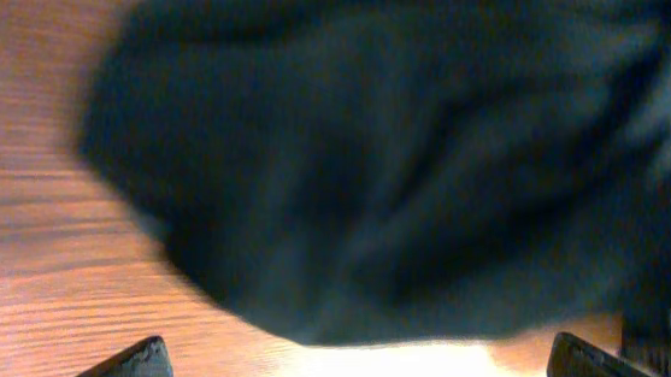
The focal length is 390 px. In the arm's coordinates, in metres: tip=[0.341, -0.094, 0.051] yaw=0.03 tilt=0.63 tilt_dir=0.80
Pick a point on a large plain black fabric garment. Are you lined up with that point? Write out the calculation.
Large plain black fabric garment: pixel (411, 170)
Where the gripper would land, going straight down: (286, 300)
Offset right in the picture: about 0.054 m
Offset up in the picture: about 0.052 m
Picture right, in the arm's axes = (cos(yaw), sin(yaw)) = (cos(0.03), sin(0.03)) = (1.000, 0.030)
Picture up, in the arm's axes = (-sin(yaw), cos(yaw)) = (-0.030, 1.000)
Move = offset right * picture right + offset up * picture up = 0.054 * (1.000, 0.030) + 0.052 * (-0.030, 1.000) = (0.052, 0.054) m
Target = tip + move = (0.341, -0.094) + (0.052, 0.054) = (0.393, -0.040) m
Length of the move = sqrt(0.052^2 + 0.054^2) = 0.075 m
Lined up (within 0.02 m)? 0.075 >= 0.02, so no
